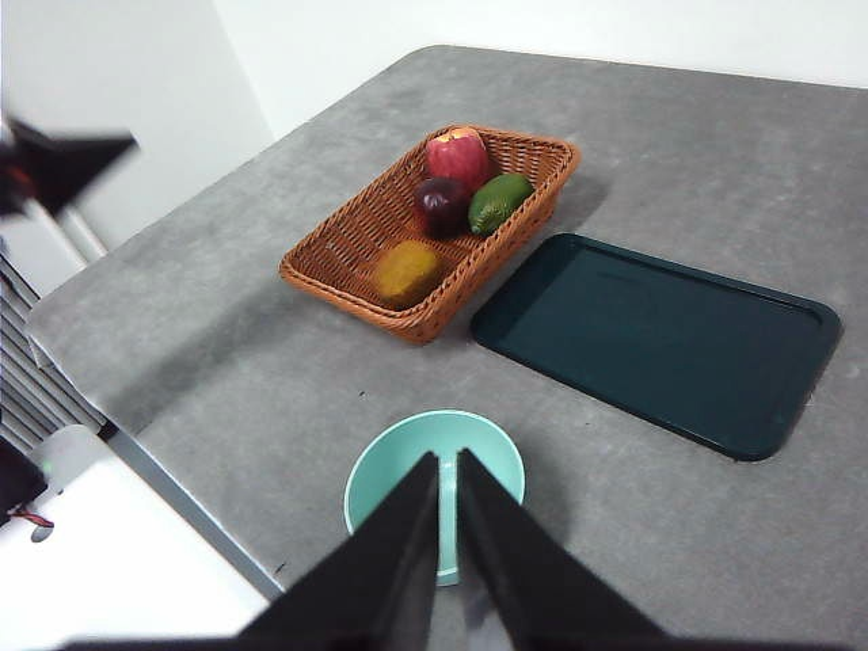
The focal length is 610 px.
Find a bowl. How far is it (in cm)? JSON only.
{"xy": [441, 433], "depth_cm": 43.3}
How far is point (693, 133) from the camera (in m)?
0.703
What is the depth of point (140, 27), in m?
1.353
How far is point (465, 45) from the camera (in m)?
1.033
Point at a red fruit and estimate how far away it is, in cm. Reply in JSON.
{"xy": [456, 155], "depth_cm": 64.9}
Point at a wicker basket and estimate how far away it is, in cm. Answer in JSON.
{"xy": [330, 265], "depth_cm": 63.4}
